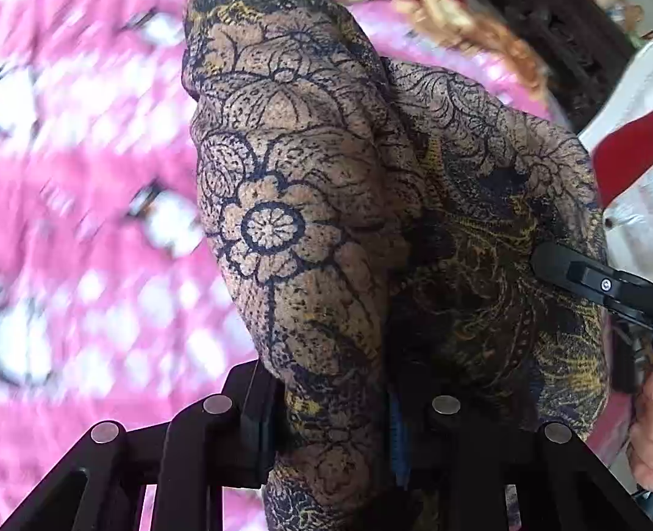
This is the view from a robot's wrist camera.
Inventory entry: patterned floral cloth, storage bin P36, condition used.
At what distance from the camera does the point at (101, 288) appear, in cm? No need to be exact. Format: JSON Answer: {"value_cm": 17}
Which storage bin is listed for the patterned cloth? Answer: Bin P36
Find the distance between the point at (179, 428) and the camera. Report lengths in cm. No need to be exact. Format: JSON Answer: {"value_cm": 8}
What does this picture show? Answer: A piece of dark, tan and gold floral fabric is held by black gripper jaws, with a pink sheet printed with black-and-white figures behind it and part of a person's hand at the right edge.
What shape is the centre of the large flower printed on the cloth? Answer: The centre of the flower is round, with rings around it.
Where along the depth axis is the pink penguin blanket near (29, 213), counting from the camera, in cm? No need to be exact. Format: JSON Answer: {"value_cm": 16}
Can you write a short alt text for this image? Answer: Black grippers hold up a piece of floral patterned fabric above pink bedding.
